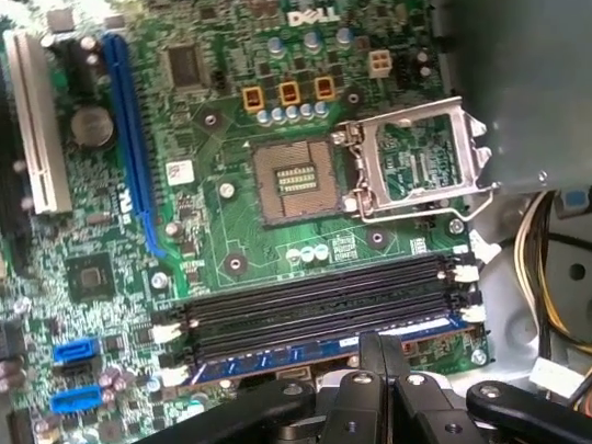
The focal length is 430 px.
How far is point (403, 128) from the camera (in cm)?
23.1
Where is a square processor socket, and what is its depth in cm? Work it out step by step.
Pixel: (296, 179)
Endpoints: (289, 142), (303, 220)
Span in pixels = √((303 - 289)² + (220 - 142)²) = 79 px
True span ≈ 4.1 cm
Distance from the camera = focal length × true span / span in pixels = 430 × 4.1 / 79 = 22.3 cm
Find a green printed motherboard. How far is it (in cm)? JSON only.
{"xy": [193, 231], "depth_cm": 22.1}
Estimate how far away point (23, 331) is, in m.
0.213
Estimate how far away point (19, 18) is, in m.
0.212
